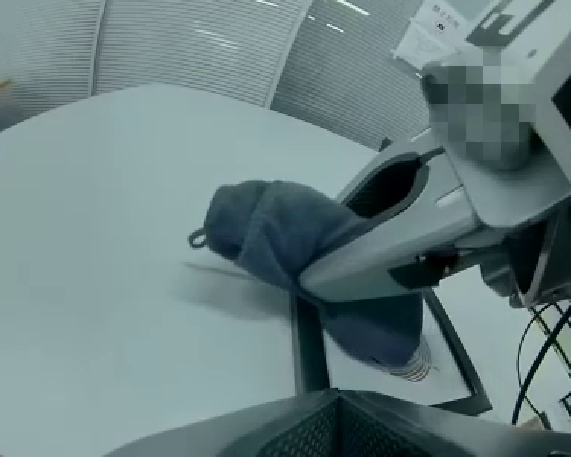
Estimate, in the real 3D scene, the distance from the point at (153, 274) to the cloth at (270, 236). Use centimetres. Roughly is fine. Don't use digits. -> eight centimetres
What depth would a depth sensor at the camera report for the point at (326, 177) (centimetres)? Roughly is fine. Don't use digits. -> thirty-nine centimetres
